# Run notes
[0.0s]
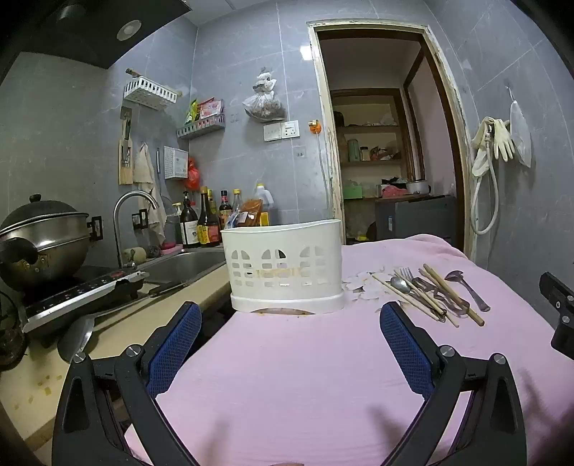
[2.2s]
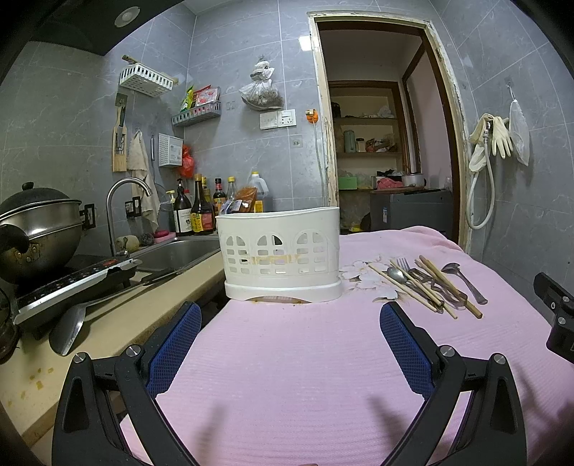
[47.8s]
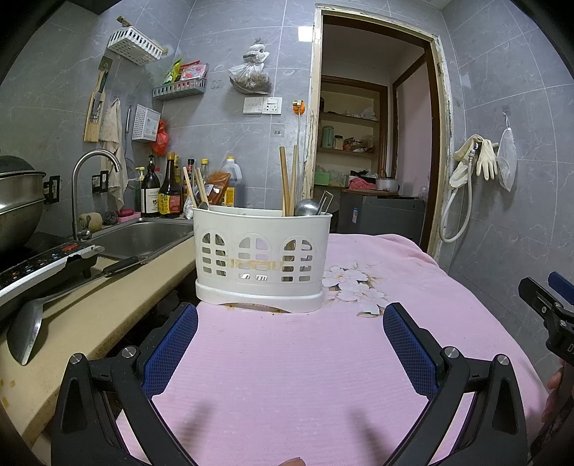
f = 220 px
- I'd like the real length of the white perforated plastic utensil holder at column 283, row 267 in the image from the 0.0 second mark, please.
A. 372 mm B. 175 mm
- B.
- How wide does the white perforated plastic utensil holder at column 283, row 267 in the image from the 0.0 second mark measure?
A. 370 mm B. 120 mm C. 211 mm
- B.
